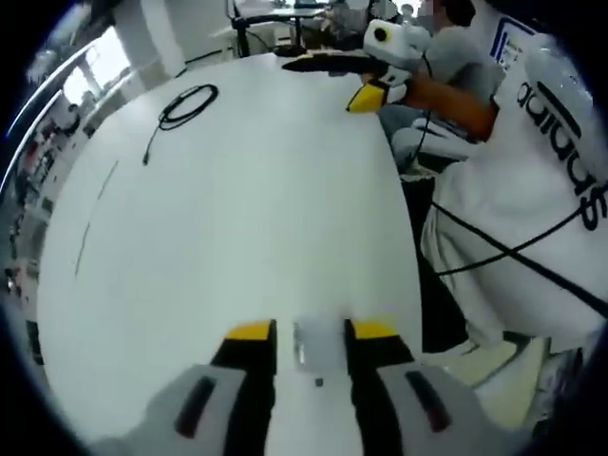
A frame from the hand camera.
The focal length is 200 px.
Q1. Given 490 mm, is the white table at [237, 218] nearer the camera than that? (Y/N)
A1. Y

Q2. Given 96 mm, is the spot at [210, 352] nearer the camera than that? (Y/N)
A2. N

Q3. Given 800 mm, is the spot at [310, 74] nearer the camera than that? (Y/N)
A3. Y

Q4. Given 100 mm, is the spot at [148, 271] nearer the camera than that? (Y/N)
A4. N

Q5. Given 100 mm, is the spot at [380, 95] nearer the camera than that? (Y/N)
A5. N

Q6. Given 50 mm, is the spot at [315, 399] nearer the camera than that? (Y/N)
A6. N

